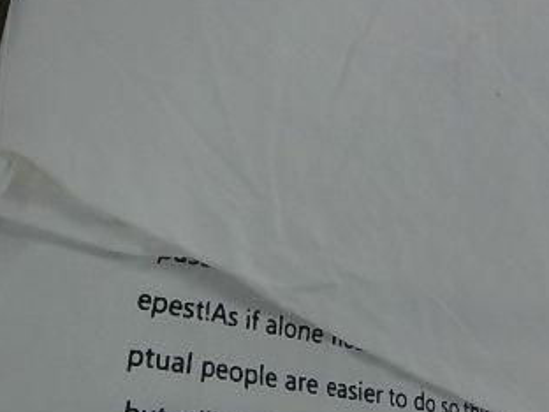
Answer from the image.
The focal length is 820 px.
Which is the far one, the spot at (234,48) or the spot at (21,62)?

The spot at (234,48)

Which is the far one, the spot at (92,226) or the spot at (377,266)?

The spot at (377,266)

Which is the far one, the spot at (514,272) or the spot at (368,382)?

The spot at (514,272)

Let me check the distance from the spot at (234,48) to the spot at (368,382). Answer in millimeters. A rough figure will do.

168 millimetres

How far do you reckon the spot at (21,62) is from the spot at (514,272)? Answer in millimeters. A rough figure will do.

282 millimetres

